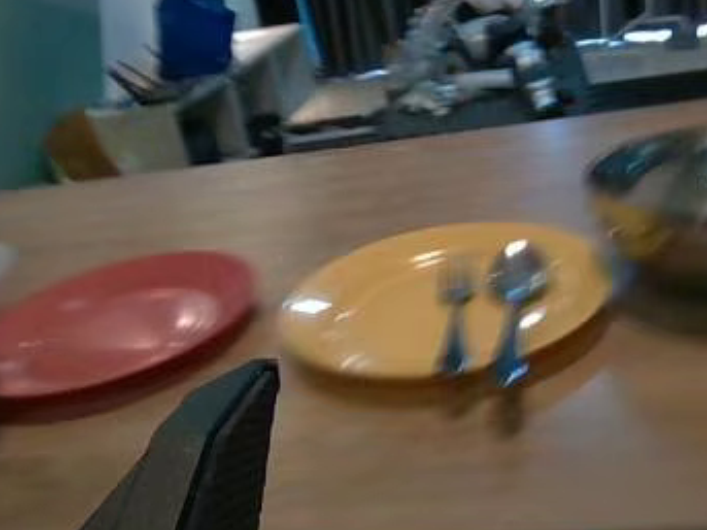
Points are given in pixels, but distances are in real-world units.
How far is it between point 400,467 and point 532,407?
0.074 metres

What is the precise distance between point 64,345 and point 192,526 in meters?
0.531

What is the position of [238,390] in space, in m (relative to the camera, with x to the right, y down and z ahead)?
(-0.014, 0.015, 0.100)

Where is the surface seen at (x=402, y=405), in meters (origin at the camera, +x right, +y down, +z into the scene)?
(0.026, 0.074, 0.441)

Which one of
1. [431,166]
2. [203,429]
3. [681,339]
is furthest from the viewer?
[431,166]

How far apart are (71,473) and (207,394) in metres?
0.388

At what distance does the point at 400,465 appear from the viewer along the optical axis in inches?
15.63

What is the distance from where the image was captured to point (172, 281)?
0.637m

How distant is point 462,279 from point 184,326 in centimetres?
18.5

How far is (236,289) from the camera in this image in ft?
1.948

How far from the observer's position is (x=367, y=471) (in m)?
0.398

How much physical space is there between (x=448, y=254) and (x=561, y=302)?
0.380ft

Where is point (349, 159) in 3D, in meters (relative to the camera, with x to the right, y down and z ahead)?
(-0.003, -0.113, 0.911)

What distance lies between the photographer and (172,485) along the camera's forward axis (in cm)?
8.1

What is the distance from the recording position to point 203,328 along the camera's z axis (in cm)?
55.2

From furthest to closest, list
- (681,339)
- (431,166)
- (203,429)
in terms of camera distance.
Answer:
(431,166) → (681,339) → (203,429)

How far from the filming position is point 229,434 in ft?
0.295

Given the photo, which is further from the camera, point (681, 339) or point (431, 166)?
point (431, 166)

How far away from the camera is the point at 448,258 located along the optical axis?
0.572 m

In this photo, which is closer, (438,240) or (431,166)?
(438,240)

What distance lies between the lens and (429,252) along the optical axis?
58.9 centimetres

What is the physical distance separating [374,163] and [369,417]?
18.90 inches

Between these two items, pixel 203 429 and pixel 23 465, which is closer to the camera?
pixel 203 429
